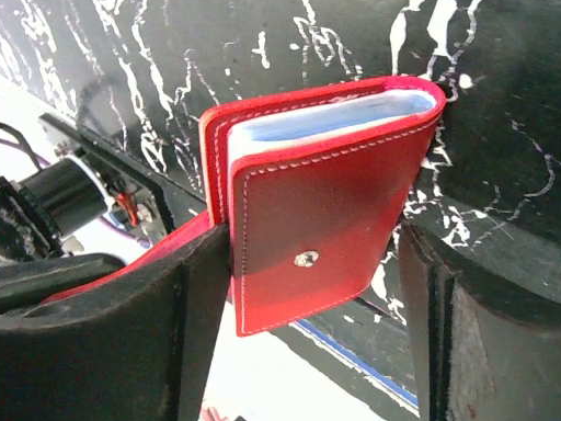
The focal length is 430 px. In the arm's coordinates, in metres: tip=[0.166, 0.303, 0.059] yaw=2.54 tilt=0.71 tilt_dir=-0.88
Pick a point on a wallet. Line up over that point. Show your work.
Wallet: at (310, 168)
Going straight down, the gripper lands at: (315, 231)
Gap right in the image ≈ 0.005 m
Gap up in the image ≈ 0.036 m
Image right, in the arm's axes = (cos(yaw), sin(yaw)) = (cos(2.54), sin(2.54)) = (-0.824, 0.566)
Image up, in the arm's axes = (-sin(yaw), cos(yaw)) = (-0.566, -0.824)
Move = gap right · image right + gap up · image up = 0.005 · (-0.824, 0.566) + 0.036 · (-0.566, -0.824) = (-0.024, -0.027) m
Goal = tip + move = (0.166, 0.303) + (-0.024, -0.027) = (0.142, 0.276) m
Distance to move = √((-0.024)² + (-0.027)²) = 0.036 m
Lined up already (within 0.02 m)? 0.036 ≥ 0.02, so no
